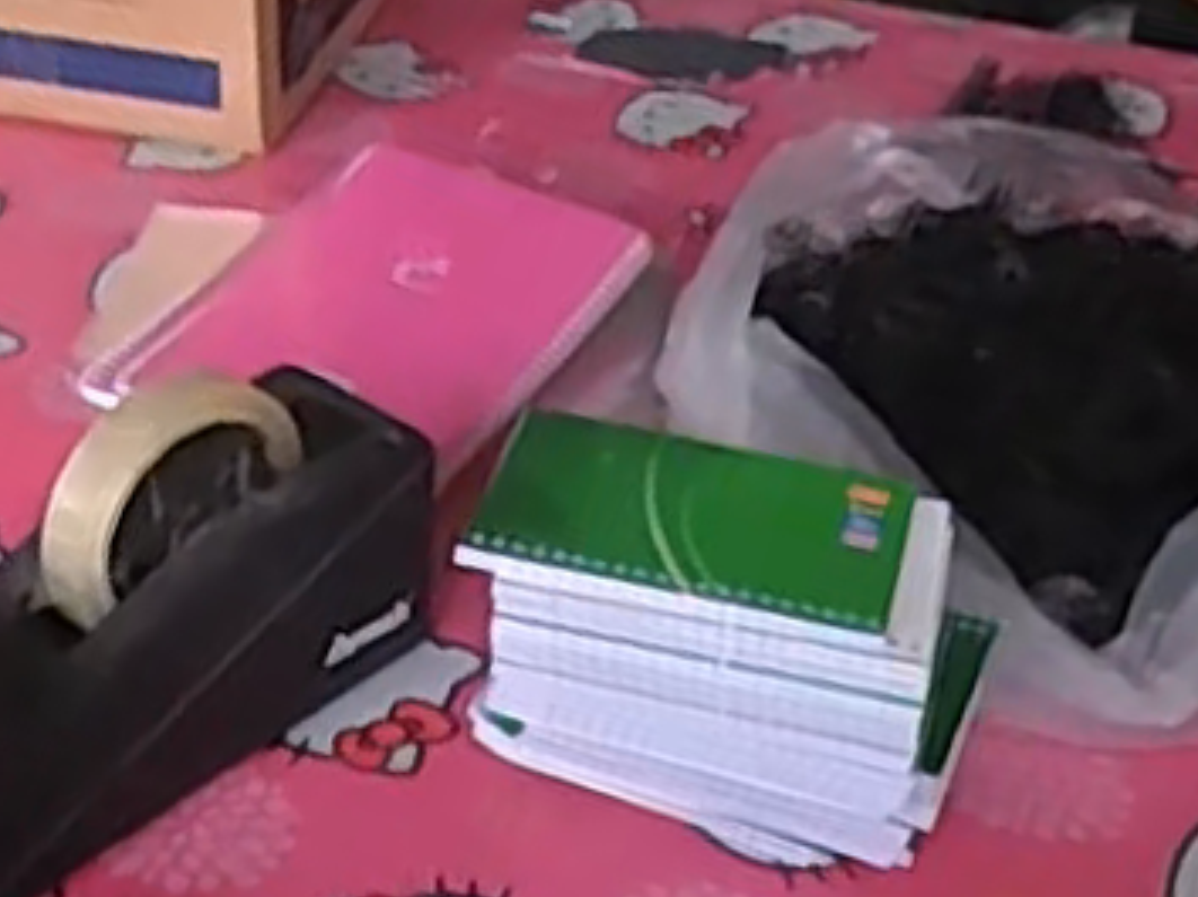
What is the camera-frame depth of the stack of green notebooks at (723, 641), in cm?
63.9
